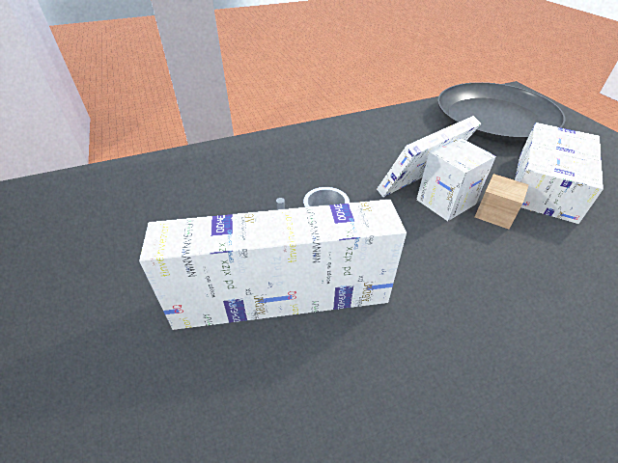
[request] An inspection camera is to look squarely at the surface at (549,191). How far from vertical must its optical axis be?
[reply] 90°.
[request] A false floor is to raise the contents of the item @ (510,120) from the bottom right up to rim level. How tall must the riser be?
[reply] 2 cm.
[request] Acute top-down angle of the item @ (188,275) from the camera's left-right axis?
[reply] 8°.
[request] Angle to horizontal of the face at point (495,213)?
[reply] 90°.
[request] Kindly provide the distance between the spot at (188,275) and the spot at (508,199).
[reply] 38 cm.
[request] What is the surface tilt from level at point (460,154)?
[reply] 0°.
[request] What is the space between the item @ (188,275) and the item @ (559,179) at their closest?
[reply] 23 cm.
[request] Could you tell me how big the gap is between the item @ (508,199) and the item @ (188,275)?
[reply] 17 cm.
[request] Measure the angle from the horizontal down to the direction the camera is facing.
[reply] 44°.
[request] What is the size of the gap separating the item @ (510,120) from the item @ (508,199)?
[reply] 14 cm.
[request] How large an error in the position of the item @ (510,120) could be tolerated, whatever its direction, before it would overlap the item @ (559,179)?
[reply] 1 cm.
